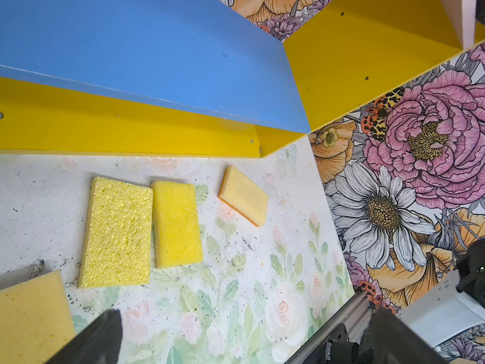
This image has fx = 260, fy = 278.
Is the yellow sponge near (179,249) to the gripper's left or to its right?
left
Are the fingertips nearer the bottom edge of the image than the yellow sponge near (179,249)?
yes
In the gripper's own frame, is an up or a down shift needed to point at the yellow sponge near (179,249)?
down
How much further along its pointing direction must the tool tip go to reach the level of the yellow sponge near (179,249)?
~0.224 m
